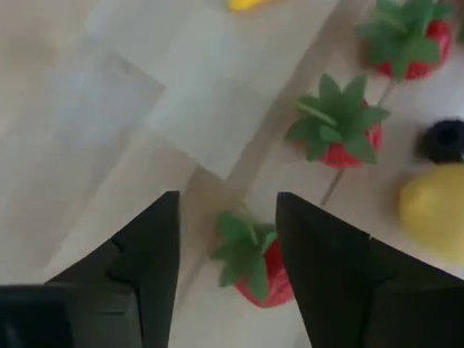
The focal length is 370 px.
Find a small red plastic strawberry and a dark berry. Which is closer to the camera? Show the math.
Small red plastic strawberry: at (335, 128), depth ≈ 14.4 cm
Dark berry: at (449, 142), depth ≈ 16.7 cm
Comparison: 14.4 < 16.7
Answer: small red plastic strawberry
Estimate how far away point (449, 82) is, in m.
0.184
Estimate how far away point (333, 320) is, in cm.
7.3
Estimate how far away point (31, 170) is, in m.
0.164
